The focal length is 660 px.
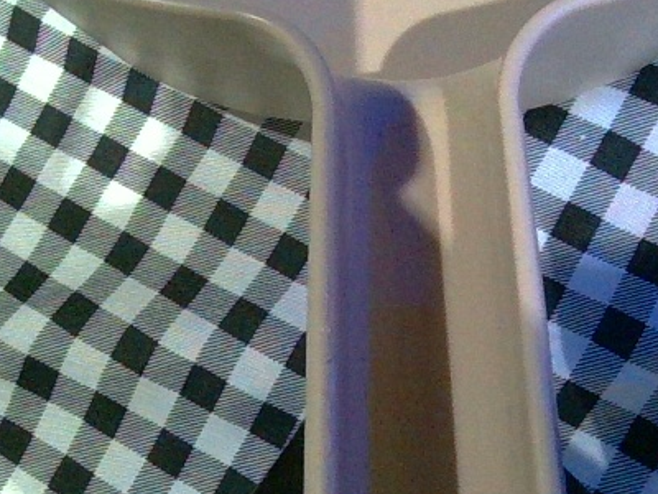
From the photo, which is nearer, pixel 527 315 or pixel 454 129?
pixel 527 315

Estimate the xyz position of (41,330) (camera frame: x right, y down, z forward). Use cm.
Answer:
(-7.5, 2.2, 17.4)

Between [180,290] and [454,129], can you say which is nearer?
[454,129]

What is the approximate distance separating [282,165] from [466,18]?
0.058 meters

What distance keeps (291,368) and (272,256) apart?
0.030m

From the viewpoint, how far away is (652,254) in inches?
6.14

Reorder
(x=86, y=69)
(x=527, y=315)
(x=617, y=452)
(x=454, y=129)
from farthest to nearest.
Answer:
(x=86, y=69) > (x=617, y=452) > (x=454, y=129) > (x=527, y=315)

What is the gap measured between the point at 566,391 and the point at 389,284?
81 mm

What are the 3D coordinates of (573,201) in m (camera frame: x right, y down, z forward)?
(0.061, -0.011, 0.161)

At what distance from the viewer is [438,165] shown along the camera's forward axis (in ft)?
0.333

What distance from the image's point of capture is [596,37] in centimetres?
10.0

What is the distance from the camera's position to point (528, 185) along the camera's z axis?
3.19 inches

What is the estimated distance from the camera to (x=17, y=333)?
0.572 ft

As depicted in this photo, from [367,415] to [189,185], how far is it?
0.108 meters

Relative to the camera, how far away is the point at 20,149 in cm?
18.9

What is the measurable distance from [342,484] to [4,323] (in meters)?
0.136

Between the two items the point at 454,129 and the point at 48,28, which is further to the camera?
the point at 48,28

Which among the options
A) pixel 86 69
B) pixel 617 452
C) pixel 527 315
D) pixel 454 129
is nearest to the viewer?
pixel 527 315

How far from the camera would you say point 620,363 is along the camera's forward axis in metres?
0.152

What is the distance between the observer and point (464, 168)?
0.097m

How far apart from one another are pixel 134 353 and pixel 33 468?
0.042 m

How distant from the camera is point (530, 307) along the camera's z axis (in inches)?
2.95

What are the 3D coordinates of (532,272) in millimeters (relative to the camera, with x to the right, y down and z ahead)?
(24, 3, 77)
